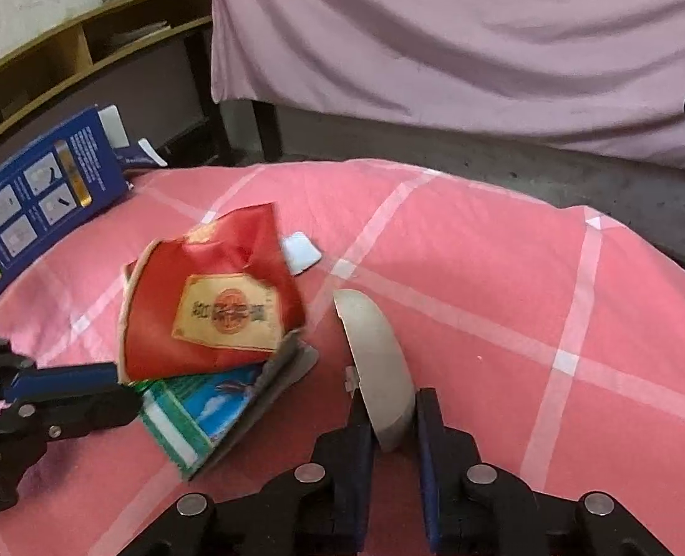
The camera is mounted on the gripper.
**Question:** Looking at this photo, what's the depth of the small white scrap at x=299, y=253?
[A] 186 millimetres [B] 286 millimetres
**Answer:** [A] 186 millimetres

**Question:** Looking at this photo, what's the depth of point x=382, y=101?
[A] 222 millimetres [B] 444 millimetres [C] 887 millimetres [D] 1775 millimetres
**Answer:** [C] 887 millimetres

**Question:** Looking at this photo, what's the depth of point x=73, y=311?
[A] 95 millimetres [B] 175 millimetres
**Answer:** [B] 175 millimetres

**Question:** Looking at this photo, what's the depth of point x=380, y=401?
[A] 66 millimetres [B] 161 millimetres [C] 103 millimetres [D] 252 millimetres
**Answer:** [C] 103 millimetres

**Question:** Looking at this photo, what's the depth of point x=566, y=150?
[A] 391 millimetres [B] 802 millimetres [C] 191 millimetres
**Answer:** [B] 802 millimetres

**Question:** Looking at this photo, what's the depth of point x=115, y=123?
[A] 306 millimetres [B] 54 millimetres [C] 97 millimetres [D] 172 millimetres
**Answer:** [A] 306 millimetres

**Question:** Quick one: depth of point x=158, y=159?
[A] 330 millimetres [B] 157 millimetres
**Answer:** [A] 330 millimetres

